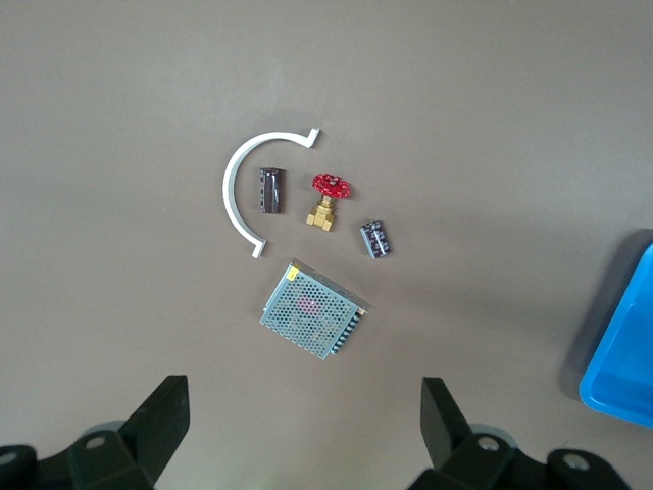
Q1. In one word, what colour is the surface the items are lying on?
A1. Grey

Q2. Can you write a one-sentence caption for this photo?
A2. A robot gripper hovers above a few loose hardware parts, including a red-handled brass valve and a perforated metal box.

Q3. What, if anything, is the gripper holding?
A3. Nothing

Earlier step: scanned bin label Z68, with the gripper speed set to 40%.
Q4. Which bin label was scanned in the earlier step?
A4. Z68

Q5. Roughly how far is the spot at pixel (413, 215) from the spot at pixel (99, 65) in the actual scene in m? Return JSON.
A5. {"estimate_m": 0.493}

